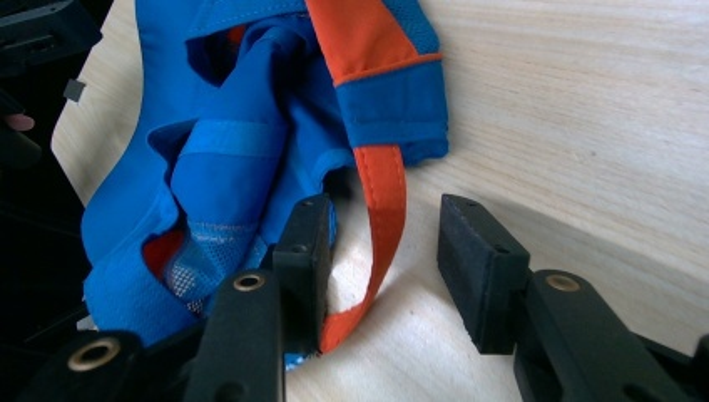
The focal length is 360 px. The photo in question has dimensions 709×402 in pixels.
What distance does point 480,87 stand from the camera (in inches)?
4.94

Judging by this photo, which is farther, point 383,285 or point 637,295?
point 383,285

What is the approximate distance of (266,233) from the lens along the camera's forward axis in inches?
6.00

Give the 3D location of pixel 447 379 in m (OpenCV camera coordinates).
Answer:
(0.028, 0.054, 0.110)

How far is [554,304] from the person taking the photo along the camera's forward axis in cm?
6.2

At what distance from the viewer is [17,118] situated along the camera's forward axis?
0.25 metres

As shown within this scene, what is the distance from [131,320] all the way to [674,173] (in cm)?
17.4

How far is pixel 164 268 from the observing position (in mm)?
152

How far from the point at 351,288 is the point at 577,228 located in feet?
0.25

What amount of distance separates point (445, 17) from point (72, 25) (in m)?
0.19

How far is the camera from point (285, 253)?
0.235 ft

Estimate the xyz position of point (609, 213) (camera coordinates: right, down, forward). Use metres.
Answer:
(0.068, 0.003, 0.096)

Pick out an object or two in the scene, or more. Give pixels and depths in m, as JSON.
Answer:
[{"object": "orange strap", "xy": [380, 201], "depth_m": 0.094}]

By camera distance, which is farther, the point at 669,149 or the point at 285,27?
the point at 285,27

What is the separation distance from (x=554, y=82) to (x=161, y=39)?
22.4cm

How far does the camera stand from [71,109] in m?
0.36

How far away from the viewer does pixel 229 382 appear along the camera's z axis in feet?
0.16
